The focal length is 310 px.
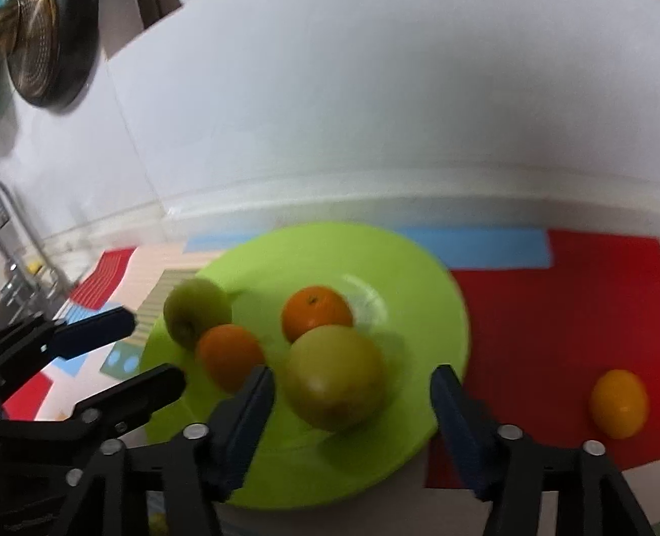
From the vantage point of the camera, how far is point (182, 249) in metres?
0.32

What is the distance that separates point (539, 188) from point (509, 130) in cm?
5.3

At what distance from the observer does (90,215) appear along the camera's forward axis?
37.5 cm

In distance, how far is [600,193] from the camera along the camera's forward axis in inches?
7.09

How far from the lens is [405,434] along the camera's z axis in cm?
12.1

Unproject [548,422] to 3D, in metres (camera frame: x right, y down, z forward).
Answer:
(0.111, 0.079, 0.116)

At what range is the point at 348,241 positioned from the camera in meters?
0.24

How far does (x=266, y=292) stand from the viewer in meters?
0.23

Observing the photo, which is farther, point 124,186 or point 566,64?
point 124,186

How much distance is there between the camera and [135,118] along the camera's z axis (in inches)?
9.94

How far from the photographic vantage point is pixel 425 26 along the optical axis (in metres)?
0.16

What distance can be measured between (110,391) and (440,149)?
25.1 cm

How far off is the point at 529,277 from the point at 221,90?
282 mm

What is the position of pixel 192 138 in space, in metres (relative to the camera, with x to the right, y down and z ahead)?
(-0.132, -0.124, 0.259)

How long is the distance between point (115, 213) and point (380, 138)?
0.37m

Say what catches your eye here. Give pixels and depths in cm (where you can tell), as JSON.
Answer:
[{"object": "large yellow-green fruit", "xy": [335, 383], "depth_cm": 12.0}, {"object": "lime green plate", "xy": [418, 302], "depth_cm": 18.2}, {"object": "mat", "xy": [574, 323], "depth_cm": 15.1}, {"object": "small orange fruit", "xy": [619, 403]}, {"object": "green apple", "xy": [196, 311], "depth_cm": 18.0}]

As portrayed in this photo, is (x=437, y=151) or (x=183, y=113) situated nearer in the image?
(x=437, y=151)

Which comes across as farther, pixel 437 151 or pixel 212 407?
pixel 437 151
